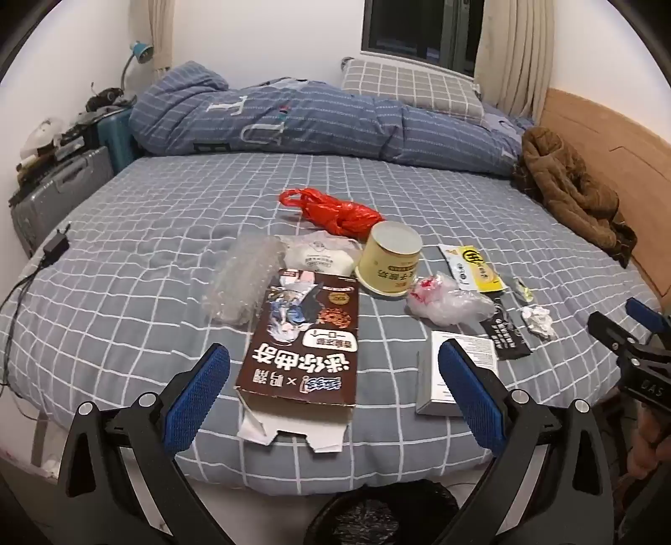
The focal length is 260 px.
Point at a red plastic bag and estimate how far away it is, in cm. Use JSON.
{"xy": [343, 218], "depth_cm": 38.7}
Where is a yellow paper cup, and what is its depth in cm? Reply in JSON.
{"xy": [388, 266], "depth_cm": 29.6}
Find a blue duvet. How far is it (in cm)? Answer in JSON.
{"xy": [189, 112], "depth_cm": 71.9}
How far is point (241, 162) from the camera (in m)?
0.723
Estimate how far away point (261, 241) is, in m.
0.324
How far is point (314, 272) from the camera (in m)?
0.282
